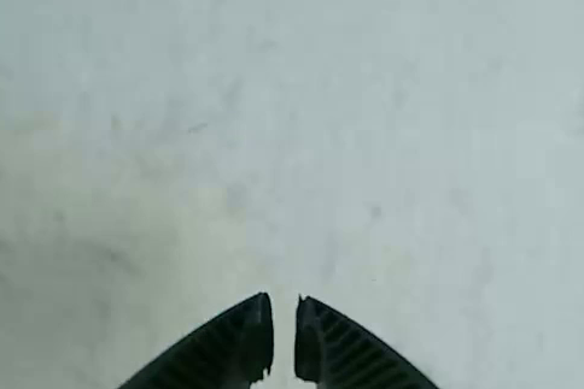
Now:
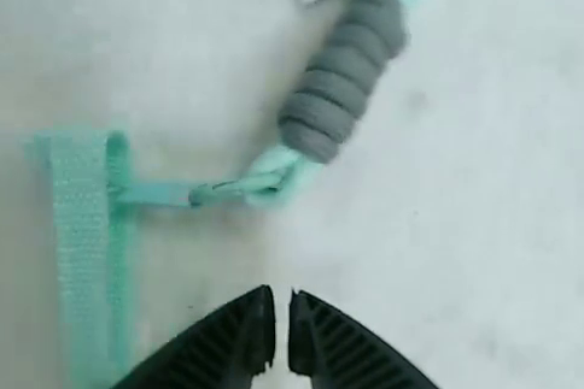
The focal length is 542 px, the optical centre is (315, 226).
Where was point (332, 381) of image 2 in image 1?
on the gripper
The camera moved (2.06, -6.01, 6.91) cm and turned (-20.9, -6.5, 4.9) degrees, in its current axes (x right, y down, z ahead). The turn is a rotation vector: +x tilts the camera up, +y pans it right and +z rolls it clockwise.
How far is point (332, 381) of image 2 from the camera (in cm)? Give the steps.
Same point in image 1: it moves with the camera, so can't triangulate
Estimated depth: about 10.5 cm
